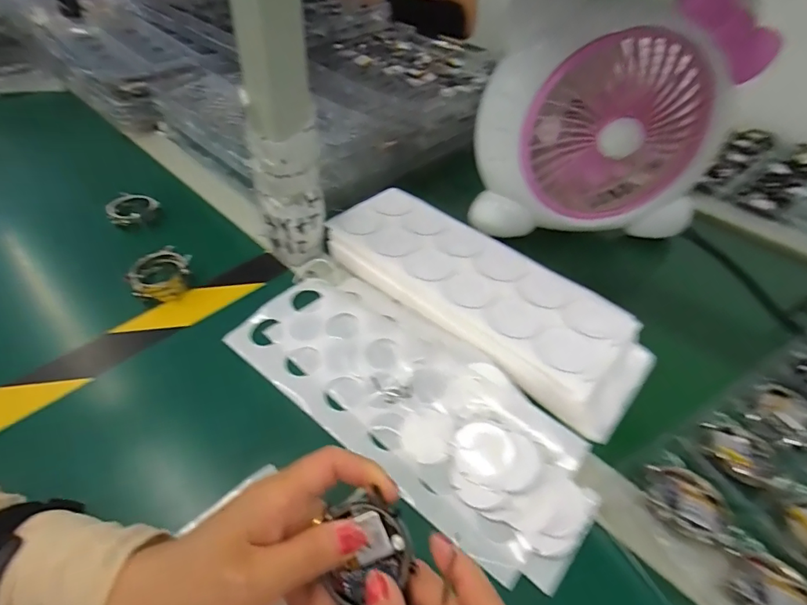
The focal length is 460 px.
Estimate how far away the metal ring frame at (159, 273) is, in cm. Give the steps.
Edge pixels: (126, 273), (191, 273)
Actual span ~ 6.1 cm
Apparent span = 191 - 126 = 65 px
Depth = focal length * actual span / apparent span = 460 * 6.1 / 65 = 43.2 cm
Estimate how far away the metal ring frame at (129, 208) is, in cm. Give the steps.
Edge pixels: (105, 213), (160, 205)
Actual span ~ 6.1 cm
Apparent span = sqrt((160 - 105)**2 + (213 - 205)**2) = 56 px
Depth = focal length * actual span / apparent span = 460 * 6.1 / 56 = 50.1 cm
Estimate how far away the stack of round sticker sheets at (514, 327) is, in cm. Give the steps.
Edge pixels: (358, 203), (634, 397)
Actual span ~ 31.1 cm
Apparent span = sqrt((634 - 358)**2 + (397 - 203)**2) = 337 px
Depth = focal length * actual span / apparent span = 460 * 31.1 / 337 = 42.5 cm
